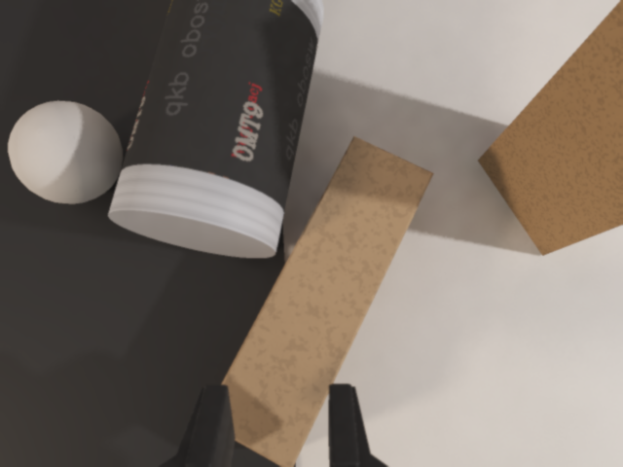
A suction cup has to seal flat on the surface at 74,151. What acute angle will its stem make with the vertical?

38 deg

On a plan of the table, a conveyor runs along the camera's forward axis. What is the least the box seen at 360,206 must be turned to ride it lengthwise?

28 deg

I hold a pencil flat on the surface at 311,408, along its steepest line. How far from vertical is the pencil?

89 deg

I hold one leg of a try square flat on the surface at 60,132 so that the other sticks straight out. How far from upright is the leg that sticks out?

22 deg

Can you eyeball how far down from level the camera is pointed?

76 deg

